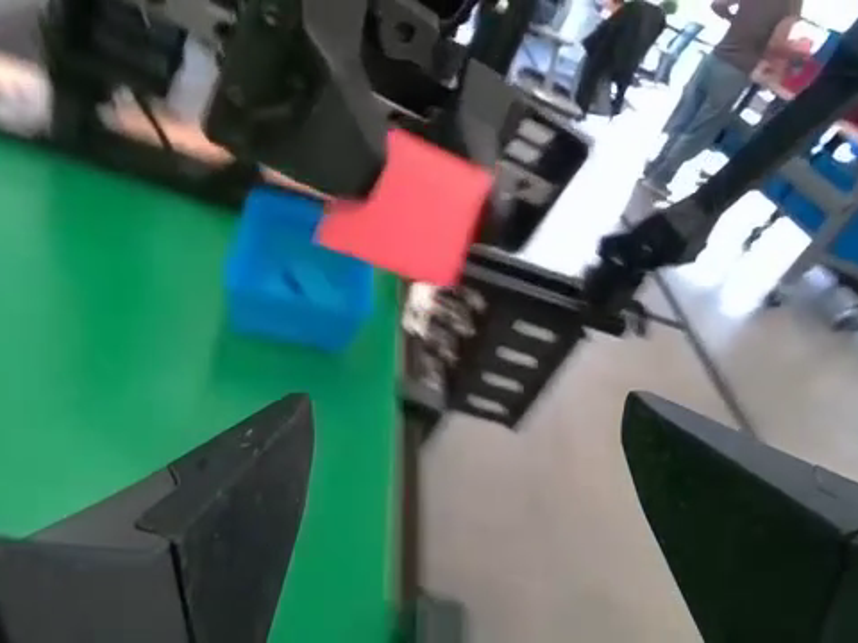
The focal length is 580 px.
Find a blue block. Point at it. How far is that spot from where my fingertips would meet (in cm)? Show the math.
Where the fingertips would meet: at (467, 428), depth ≈ 11.0 cm
Blue block: at (272, 283), depth ≈ 45.3 cm
Ahead = object depth - fingertip depth = 45.3 - 11.0 = 34.3 cm
Right of the fingertips ≈ -12.1 cm
Down from the fingertips ≈ -5.4 cm
Total distance = √(ahead² + right² + down²) = √(34.3² + (-12.1)² + (-5.4)²) = 36.8 cm
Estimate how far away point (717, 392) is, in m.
2.395
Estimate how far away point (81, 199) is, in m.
0.519
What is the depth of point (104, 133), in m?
0.572
